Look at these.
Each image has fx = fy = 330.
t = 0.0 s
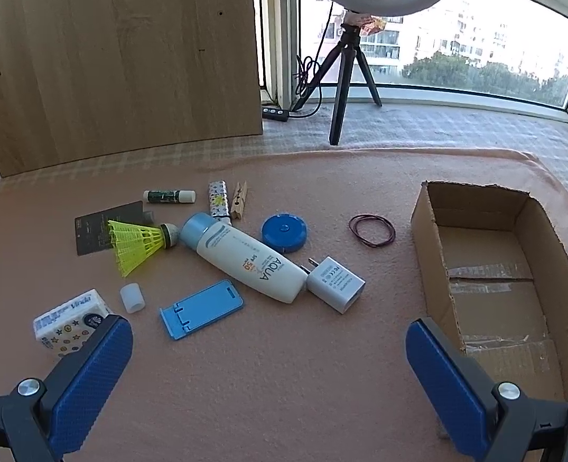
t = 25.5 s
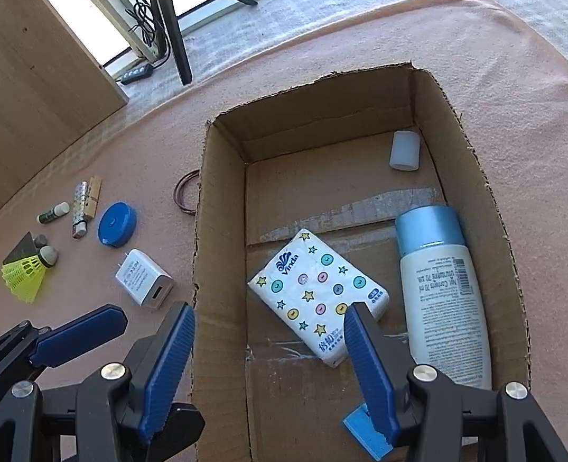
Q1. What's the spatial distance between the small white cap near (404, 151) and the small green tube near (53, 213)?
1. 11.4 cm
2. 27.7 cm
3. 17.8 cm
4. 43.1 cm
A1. 4. 43.1 cm

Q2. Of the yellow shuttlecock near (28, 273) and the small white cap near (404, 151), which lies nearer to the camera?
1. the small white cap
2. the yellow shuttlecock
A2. 1. the small white cap

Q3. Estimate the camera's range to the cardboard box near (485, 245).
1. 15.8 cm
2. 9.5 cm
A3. 1. 15.8 cm

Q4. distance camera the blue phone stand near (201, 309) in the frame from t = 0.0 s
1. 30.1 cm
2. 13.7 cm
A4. 1. 30.1 cm

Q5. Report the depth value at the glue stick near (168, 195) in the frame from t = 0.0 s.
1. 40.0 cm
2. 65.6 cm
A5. 1. 40.0 cm

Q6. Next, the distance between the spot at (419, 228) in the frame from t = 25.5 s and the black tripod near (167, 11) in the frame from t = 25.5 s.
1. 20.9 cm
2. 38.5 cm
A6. 2. 38.5 cm

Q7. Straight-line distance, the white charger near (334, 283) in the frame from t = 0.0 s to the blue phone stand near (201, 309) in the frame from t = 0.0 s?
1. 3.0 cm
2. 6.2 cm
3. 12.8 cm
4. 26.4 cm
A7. 3. 12.8 cm

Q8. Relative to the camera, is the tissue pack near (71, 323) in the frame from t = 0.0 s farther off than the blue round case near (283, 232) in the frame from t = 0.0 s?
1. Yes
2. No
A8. 2. No

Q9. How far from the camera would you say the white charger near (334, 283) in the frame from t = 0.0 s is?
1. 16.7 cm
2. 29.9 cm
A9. 2. 29.9 cm

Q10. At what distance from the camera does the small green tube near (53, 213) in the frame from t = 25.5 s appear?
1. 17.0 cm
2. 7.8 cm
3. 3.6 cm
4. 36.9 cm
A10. 4. 36.9 cm

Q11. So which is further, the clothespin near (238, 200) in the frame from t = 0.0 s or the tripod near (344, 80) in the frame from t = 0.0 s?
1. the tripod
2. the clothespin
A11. 1. the tripod

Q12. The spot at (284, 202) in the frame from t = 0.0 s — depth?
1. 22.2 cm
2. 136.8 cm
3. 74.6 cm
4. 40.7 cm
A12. 4. 40.7 cm

